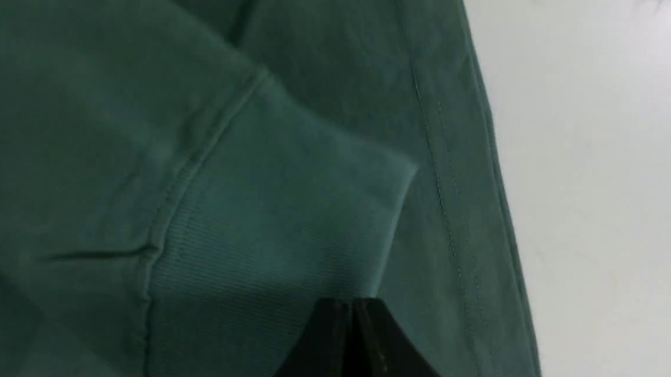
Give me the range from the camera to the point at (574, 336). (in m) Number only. 0.242
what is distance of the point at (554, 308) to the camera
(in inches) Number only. 9.4
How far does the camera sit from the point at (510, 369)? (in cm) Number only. 24.0
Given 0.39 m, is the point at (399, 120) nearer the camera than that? yes
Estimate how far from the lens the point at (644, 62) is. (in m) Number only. 0.216
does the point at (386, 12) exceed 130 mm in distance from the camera yes
